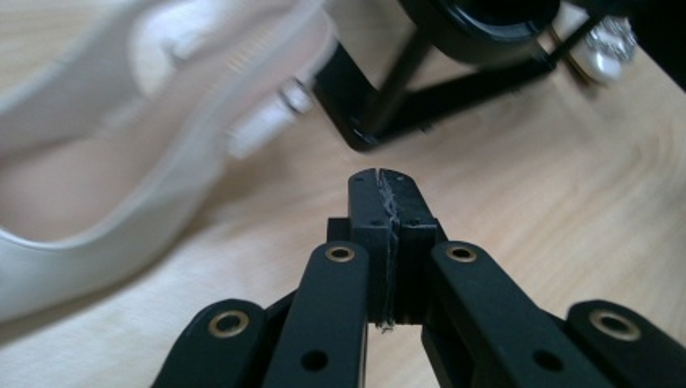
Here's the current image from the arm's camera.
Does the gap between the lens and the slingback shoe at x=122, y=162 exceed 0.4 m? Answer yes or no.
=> No
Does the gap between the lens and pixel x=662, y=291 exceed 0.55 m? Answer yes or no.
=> No
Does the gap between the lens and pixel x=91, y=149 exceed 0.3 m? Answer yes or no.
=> No
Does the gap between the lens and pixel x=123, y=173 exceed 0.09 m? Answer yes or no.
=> Yes
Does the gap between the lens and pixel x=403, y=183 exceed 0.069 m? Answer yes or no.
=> Yes
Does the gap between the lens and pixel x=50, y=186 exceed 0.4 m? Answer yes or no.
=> No
